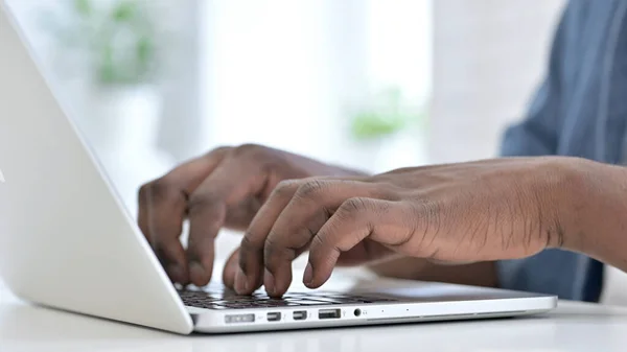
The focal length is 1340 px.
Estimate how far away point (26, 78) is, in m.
0.678
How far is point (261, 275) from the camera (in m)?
0.818
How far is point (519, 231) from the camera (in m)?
0.824
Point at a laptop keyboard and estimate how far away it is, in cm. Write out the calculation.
Pixel: (265, 301)
Opposite edges: (182, 299), (395, 301)
Apparent size = sqrt((395 - 182)^2 + (301 - 299)^2) = 213 px
Actual size: about 12.5 cm
Distance = focal length * actual size / apparent size = 1340 * 12.5 / 213 = 78.6 cm
